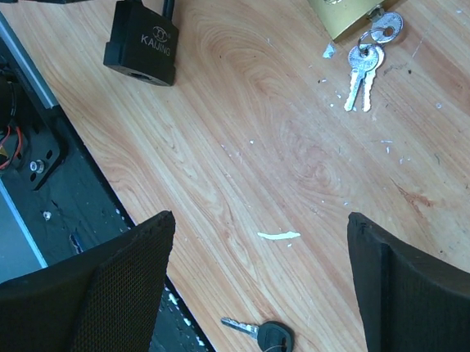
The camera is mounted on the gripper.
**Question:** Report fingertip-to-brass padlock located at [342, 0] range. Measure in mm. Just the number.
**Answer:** 156

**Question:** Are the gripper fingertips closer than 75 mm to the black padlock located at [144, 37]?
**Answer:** Nope.

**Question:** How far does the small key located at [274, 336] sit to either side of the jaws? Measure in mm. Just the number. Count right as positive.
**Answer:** 6

